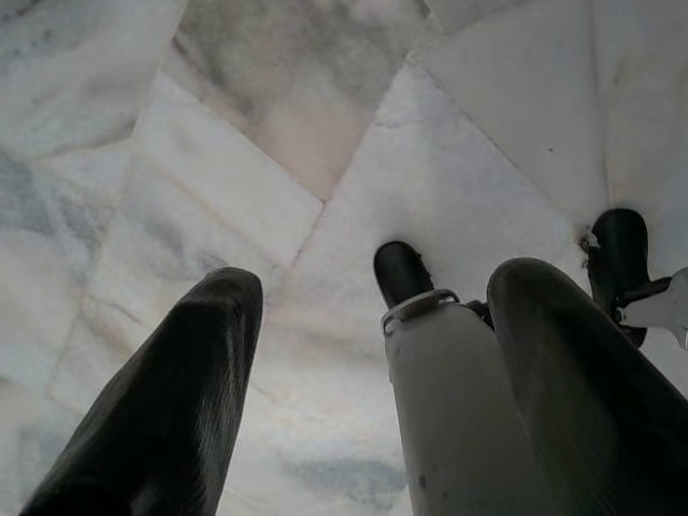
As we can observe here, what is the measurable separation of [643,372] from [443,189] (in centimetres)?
56.9

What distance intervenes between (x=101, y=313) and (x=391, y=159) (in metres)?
0.520

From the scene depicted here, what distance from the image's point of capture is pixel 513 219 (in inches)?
24.12

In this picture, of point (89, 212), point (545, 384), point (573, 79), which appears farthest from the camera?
point (89, 212)

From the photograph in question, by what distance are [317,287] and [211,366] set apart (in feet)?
1.929

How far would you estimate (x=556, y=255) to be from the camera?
0.615 metres

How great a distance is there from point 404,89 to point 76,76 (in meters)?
0.486

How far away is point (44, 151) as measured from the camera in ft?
2.194

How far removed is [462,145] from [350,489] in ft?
1.836

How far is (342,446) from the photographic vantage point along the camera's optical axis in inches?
27.25

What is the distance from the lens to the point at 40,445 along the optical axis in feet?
2.499

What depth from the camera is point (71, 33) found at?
636 mm

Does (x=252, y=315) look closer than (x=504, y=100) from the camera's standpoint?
Yes

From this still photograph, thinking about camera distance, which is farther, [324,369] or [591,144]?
[324,369]

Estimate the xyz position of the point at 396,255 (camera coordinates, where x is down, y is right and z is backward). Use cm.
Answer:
(-0.5, 6.4, -61.4)

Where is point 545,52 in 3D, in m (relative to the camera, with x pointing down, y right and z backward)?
(-0.277, 0.261, -0.581)

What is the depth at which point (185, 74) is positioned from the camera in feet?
2.052

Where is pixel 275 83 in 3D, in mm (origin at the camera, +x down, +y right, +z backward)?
(-248, -105, -615)

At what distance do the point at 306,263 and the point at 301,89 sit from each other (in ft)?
0.814

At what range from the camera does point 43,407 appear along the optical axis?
2.449ft

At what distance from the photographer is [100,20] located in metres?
0.628

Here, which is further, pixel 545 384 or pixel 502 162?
pixel 502 162

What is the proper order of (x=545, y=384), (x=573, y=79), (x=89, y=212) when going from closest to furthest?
1. (x=545, y=384)
2. (x=573, y=79)
3. (x=89, y=212)
